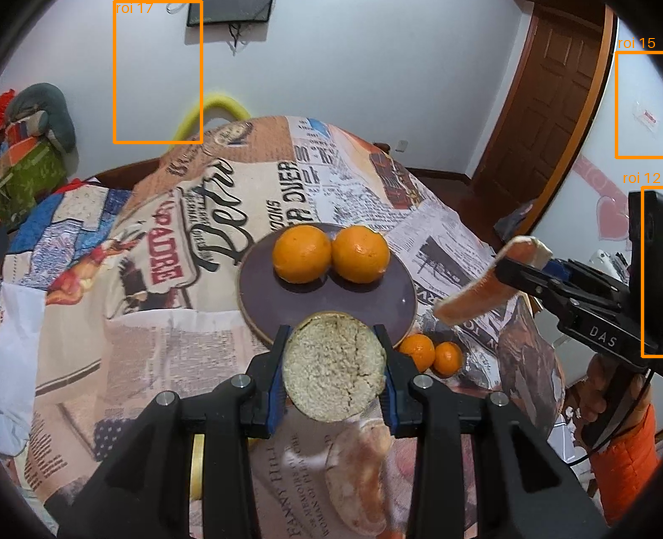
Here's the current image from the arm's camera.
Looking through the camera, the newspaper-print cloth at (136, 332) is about 191 mm away.
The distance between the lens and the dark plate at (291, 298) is 268 mm.
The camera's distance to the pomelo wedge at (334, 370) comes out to 89 mm.
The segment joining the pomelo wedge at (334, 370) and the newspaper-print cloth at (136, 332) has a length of 216 mm.
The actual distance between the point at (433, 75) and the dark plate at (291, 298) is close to 1830 mm.
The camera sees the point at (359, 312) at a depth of 271 mm.
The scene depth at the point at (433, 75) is 1281 mm.
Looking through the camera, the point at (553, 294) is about 116 mm away.
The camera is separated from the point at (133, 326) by 194 mm.
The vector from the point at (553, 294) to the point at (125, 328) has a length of 356 mm.
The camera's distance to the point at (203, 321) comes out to 223 mm.
